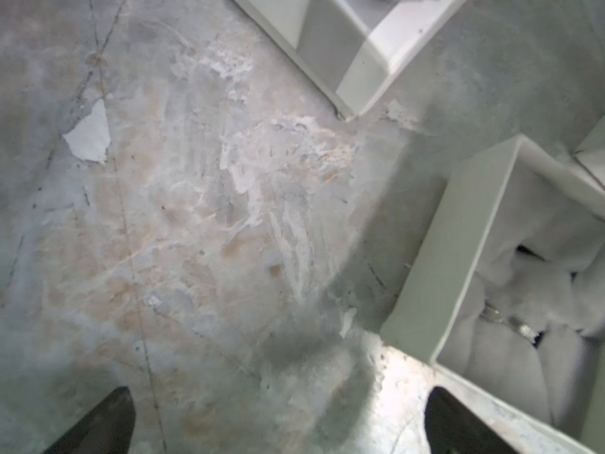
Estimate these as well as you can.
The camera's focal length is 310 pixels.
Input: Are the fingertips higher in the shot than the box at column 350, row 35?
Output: No.
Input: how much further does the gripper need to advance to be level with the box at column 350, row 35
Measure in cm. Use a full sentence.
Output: The box at column 350, row 35 lies ahead of the gripper tips, along the gripper axis, by 4.0 centimeters.
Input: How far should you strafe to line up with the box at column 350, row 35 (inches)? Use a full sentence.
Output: The TCP must translate sideways to align with the box at column 350, row 35, by 0.8 inches right.
